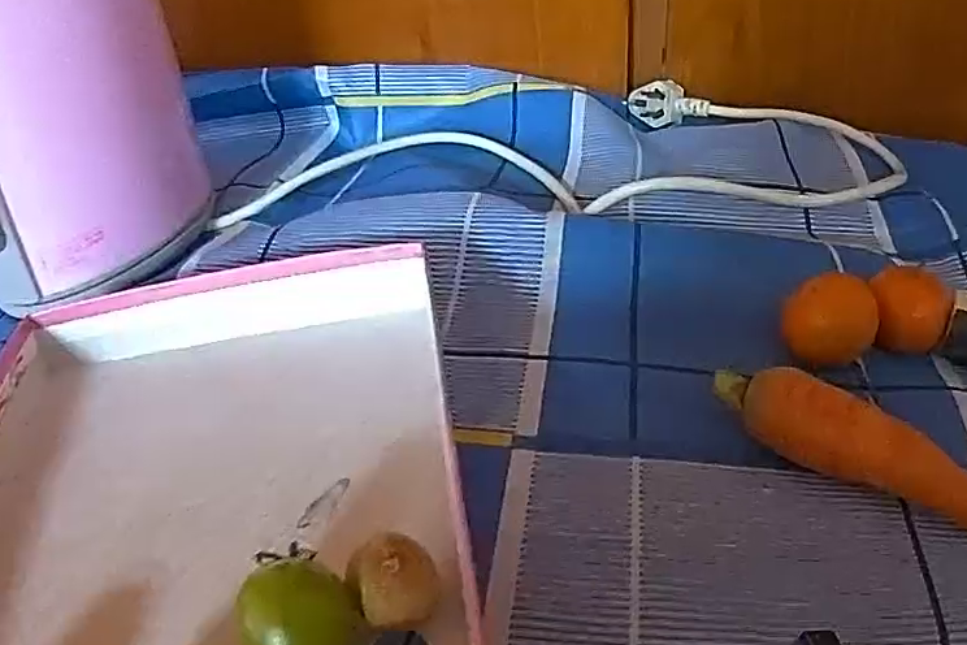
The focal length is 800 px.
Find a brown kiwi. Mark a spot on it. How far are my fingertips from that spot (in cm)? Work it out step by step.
Where the fingertips would meet: at (601, 641), depth: about 13.1 cm
Brown kiwi: at (393, 579), depth: about 19.4 cm
Forward = object depth - fingertip depth = 19.4 - 13.1 = 6.3 cm
Right of the fingertips: about -5.2 cm
Down from the fingertips: about 0.2 cm
Straight-line distance = sqrt(forward^2 + right^2 + down^2) = sqrt(6.3^2 + (-5.2)^2 + 0.2^2) = 8.2 cm
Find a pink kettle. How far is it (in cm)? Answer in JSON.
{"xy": [51, 47], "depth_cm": 25.8}
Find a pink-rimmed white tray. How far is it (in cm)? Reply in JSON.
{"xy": [220, 438], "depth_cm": 26.4}
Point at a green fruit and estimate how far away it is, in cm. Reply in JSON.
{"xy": [294, 624], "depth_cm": 17.7}
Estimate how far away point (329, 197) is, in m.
0.390
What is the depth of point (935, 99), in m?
0.488
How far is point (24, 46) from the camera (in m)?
0.247
